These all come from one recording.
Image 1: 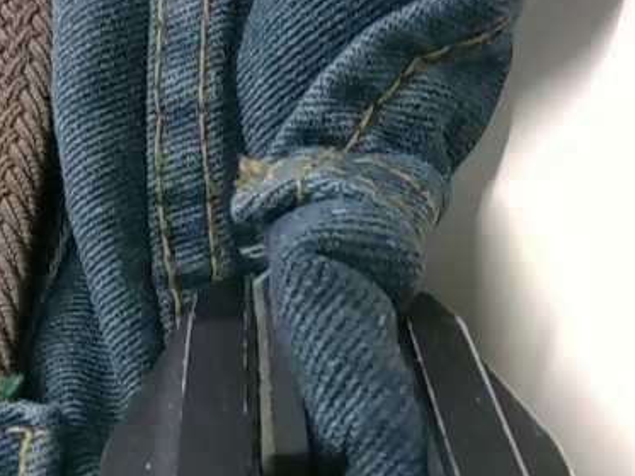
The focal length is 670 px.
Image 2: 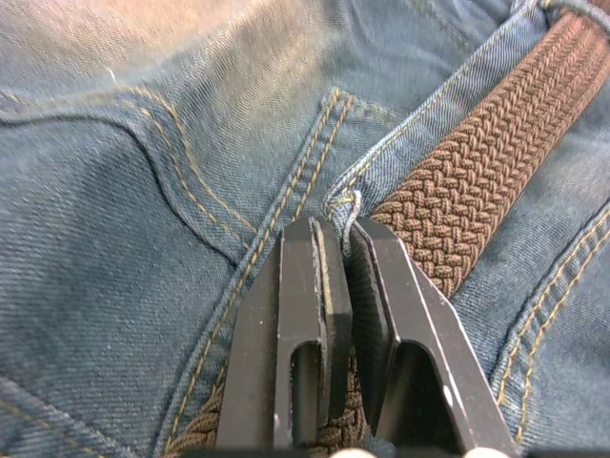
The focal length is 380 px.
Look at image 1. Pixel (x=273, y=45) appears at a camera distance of 8.7 cm.
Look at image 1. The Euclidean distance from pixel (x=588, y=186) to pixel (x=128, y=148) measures 6.4 cm.
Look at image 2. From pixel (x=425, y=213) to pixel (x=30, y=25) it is 13.2 cm.
